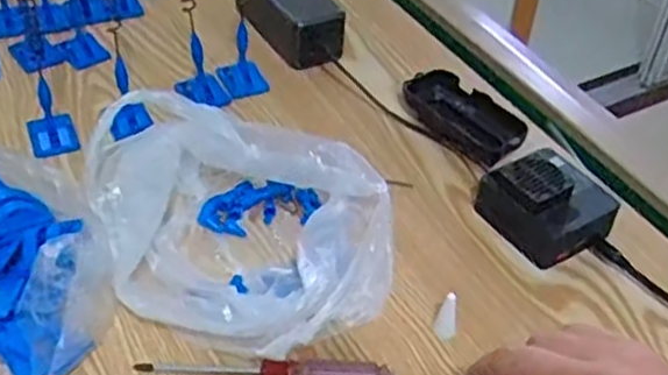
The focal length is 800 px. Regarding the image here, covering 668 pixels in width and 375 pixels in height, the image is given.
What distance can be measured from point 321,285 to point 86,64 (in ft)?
1.188

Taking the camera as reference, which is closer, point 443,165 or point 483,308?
point 483,308

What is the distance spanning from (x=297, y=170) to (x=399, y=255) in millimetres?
93

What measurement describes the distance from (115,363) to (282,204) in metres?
0.171

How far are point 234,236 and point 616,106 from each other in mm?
2001

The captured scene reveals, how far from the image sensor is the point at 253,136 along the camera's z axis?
1.835 ft

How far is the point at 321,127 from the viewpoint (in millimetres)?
675

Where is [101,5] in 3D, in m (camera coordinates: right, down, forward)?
(-0.223, -0.175, 0.776)

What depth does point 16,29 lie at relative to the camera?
2.448ft

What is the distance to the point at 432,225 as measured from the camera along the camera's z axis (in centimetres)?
58.7

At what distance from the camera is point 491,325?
20.56 inches

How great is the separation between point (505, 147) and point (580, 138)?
0.347 feet

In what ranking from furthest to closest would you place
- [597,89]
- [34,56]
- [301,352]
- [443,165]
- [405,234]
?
[597,89]
[34,56]
[443,165]
[405,234]
[301,352]

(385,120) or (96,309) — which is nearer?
(96,309)

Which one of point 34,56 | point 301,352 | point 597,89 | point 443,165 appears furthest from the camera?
point 597,89

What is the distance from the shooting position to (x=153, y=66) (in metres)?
0.728

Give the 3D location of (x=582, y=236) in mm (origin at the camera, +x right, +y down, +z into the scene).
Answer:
(173, 34, 555)

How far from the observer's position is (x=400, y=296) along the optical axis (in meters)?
0.538

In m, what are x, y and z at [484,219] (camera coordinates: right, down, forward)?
(0.112, 0.024, 0.594)

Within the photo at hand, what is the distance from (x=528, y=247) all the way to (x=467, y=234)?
4.6cm

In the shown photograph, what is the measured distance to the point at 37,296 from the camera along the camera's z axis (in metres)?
0.488

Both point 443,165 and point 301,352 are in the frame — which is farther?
point 443,165

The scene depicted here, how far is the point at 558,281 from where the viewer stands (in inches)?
21.98
